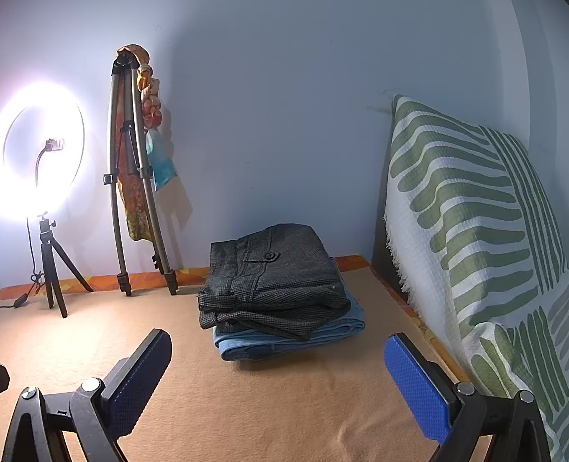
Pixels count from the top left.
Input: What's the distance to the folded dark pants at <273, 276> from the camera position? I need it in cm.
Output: 38.1 cm.
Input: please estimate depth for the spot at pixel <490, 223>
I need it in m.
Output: 0.380 m.
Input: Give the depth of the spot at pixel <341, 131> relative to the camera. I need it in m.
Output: 0.546 m.
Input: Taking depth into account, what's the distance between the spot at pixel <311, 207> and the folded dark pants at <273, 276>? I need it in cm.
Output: 26.2 cm.
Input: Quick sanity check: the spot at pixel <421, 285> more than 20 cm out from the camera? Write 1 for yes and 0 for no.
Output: 1
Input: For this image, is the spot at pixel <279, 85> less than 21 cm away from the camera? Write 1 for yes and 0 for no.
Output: 0
